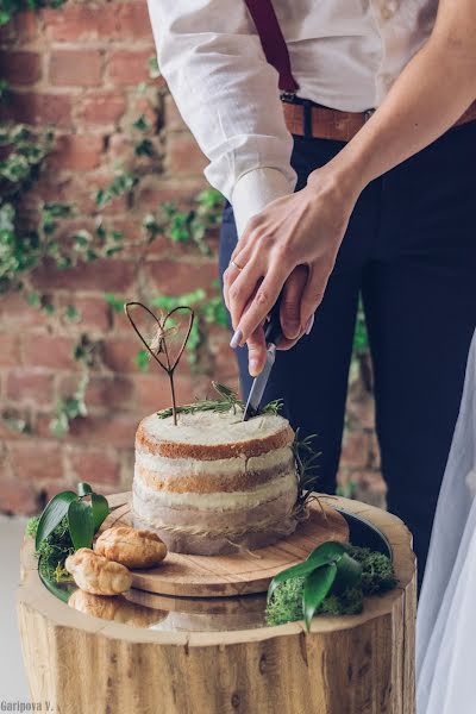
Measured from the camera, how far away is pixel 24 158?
228cm

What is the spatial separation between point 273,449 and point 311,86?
56 centimetres

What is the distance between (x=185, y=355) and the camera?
2314 mm

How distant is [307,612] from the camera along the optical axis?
2.96 feet

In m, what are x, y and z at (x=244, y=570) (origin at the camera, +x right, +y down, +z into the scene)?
(0.01, 0.21, 1.01)

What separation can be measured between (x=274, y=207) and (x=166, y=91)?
3.76 ft

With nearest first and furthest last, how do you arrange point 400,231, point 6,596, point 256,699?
point 256,699
point 400,231
point 6,596

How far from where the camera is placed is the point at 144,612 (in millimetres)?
974

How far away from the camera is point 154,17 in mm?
1392

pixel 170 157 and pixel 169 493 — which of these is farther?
pixel 170 157

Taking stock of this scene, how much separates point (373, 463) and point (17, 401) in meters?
0.85

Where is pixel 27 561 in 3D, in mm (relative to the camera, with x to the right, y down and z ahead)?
(-221, 215, 1079)

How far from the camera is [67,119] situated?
7.45 feet

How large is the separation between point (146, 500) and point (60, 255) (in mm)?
1349

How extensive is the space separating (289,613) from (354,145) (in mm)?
538

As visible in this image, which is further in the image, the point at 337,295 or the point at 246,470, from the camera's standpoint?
the point at 337,295

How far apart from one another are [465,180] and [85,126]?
1151mm

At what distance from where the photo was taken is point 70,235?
2.33 m

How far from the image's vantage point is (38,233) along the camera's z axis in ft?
7.66

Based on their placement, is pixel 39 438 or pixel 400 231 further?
pixel 39 438

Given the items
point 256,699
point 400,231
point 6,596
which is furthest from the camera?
point 6,596

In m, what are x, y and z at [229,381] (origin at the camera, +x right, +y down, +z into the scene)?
(-0.02, 0.06, 2.32)

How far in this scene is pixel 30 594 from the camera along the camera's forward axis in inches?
39.3
